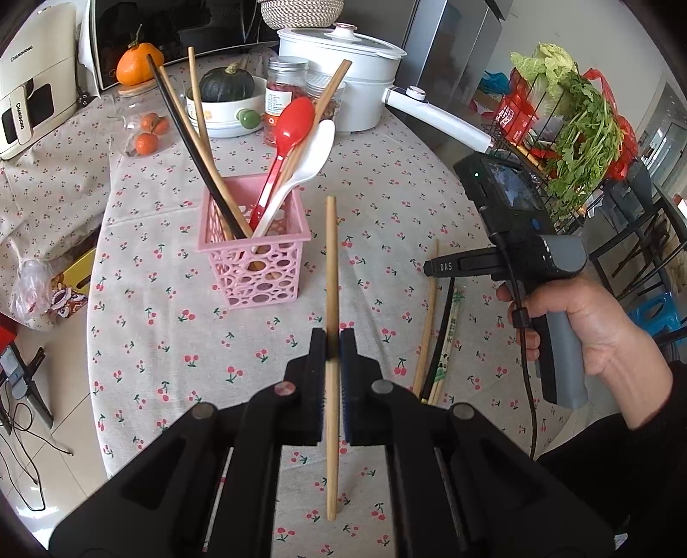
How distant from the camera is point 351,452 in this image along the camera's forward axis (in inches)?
7.21

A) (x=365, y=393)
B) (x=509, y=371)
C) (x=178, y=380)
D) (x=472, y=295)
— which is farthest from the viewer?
(x=472, y=295)

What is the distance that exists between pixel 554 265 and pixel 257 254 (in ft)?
0.66

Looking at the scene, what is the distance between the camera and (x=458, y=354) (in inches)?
9.79

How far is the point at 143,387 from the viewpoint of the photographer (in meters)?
0.18

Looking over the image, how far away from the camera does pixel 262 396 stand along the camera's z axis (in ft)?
0.24

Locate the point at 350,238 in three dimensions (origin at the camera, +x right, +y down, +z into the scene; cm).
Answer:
(2.2, -3.7, 31.1)

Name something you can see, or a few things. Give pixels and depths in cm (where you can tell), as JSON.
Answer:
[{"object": "wooden chopstick", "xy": [331, 266], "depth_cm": 14.2}, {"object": "red spoon", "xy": [288, 128], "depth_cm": 17.8}, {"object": "white pot", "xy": [343, 77]}, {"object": "pink utensil basket", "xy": [257, 266], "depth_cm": 19.5}, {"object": "squash", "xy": [227, 98], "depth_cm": 33.3}, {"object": "white spoon", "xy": [306, 161], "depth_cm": 19.3}]

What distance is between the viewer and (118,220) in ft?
0.85

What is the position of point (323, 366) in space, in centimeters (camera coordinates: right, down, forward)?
(-0.3, 3.4, 9.0)

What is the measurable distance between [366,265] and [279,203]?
13.4cm

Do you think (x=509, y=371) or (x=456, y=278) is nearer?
(x=509, y=371)

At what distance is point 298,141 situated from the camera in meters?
0.18

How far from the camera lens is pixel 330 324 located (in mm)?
131

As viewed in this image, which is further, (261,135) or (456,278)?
(261,135)

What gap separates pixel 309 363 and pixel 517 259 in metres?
0.15

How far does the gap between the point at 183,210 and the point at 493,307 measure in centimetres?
40.9

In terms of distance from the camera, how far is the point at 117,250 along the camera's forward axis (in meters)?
0.24
